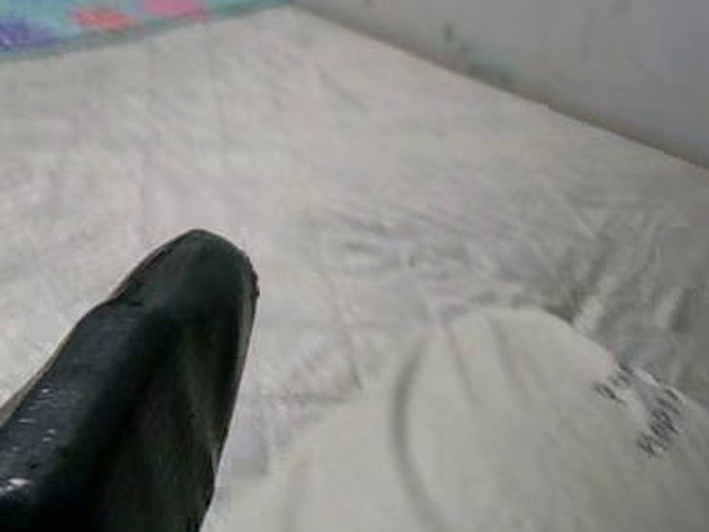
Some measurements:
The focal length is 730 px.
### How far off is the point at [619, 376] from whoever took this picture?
52.8 centimeters

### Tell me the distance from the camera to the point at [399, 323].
77.7 centimeters

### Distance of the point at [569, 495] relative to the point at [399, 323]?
37.9 centimeters

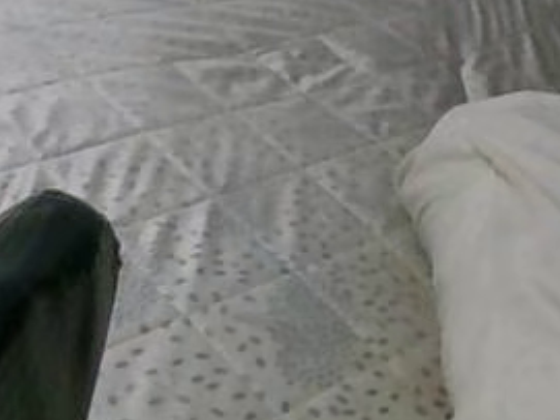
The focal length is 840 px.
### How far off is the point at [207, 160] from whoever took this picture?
74.9 centimeters

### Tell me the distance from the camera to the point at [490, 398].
45.7 centimeters

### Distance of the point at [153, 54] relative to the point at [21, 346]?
81.5 centimeters

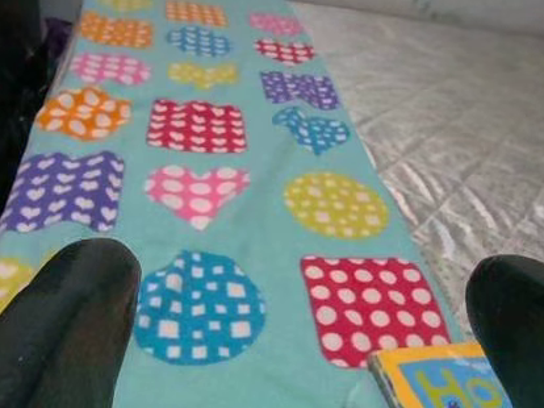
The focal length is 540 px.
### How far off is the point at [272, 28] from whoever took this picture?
121.0 centimeters

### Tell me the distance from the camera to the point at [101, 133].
70.0 centimeters

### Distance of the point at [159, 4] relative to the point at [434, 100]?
61.1 centimeters

